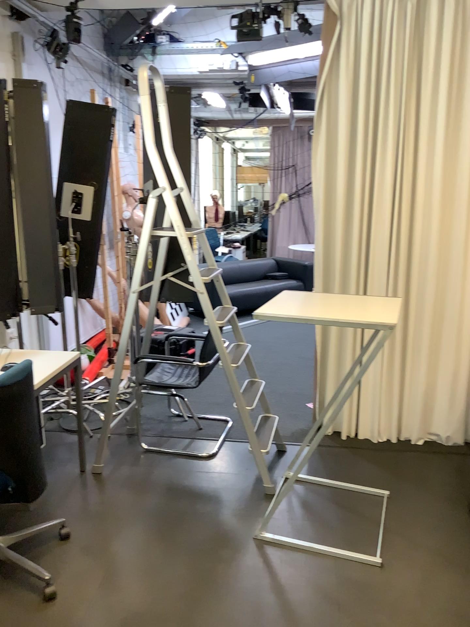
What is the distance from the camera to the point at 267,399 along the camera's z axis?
428 cm

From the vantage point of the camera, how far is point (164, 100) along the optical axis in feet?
9.69

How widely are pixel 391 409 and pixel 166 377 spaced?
60.2 inches

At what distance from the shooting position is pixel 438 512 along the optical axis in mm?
2660

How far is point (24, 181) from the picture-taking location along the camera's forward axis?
9.90 feet

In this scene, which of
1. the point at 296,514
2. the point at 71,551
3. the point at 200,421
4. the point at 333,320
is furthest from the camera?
the point at 200,421

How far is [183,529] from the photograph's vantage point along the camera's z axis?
253cm

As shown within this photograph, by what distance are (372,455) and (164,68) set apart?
2600mm

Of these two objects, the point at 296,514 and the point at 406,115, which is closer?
the point at 296,514

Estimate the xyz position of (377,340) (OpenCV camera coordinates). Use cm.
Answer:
(59, 14, 216)

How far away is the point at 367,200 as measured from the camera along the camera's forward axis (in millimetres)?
3148

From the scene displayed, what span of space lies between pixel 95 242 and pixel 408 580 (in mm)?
2723

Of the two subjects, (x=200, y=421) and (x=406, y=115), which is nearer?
(x=406, y=115)

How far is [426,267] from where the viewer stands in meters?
3.17

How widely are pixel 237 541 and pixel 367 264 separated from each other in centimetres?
178

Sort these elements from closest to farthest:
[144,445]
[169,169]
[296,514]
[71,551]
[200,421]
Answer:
[71,551], [296,514], [169,169], [144,445], [200,421]

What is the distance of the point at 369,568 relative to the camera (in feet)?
7.44

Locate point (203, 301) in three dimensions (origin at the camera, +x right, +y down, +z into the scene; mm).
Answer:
(-167, -29, 2820)

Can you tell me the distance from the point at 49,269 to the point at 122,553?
5.29 feet

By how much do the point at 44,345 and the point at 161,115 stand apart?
1.54 meters

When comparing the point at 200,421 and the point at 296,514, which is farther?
the point at 200,421

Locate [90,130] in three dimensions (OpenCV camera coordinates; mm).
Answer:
(-967, -1192, 3512)

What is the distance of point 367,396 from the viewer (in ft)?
11.1
